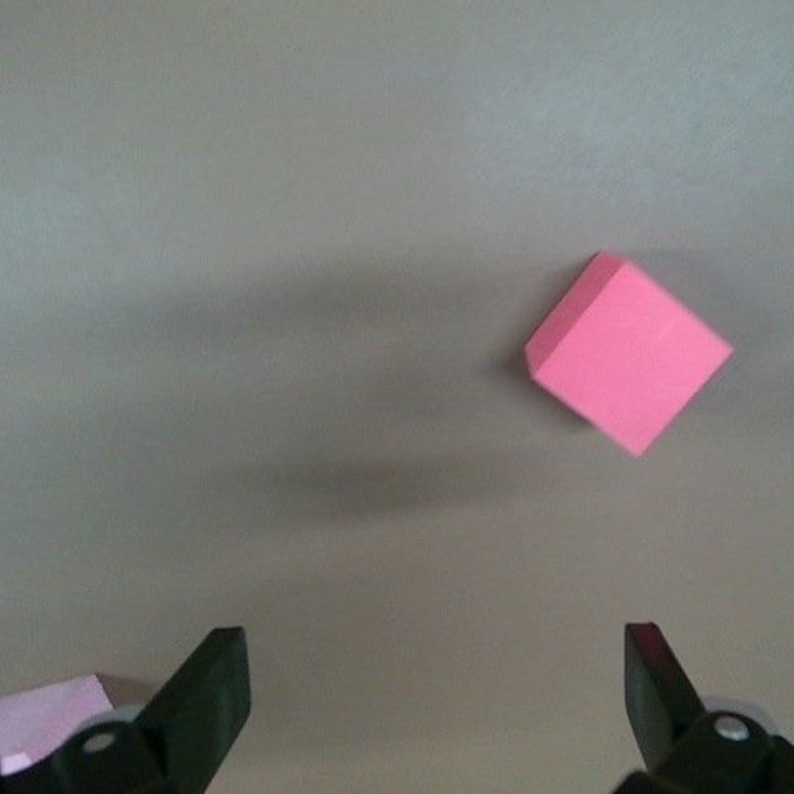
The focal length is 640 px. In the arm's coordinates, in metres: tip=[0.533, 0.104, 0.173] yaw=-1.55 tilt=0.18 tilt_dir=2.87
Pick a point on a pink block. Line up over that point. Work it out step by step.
Pink block: pixel (621, 351)
Where the gripper would land: (473, 419)
Offset right in the picture ≈ 0.064 m
Offset up in the picture ≈ 0.049 m
Picture right, in the arm's axes = (cos(yaw), sin(yaw)) = (cos(-1.55), sin(-1.55)) = (0.021, -1.000)
Picture up, in the arm's axes = (-sin(yaw), cos(yaw)) = (1.000, 0.021)
Move = offset right * picture right + offset up * picture up = 0.064 * (0.021, -1.000) + 0.049 * (1.000, 0.021) = (0.050, -0.063) m
Target = tip + move = (0.533, 0.104) + (0.050, -0.063) = (0.583, 0.041) m
Distance to move = sqrt(0.050^2 + (-0.063)^2) = 0.080 m
Lined up to begin with (within 0.02 m)? 0.080 >= 0.02, so no
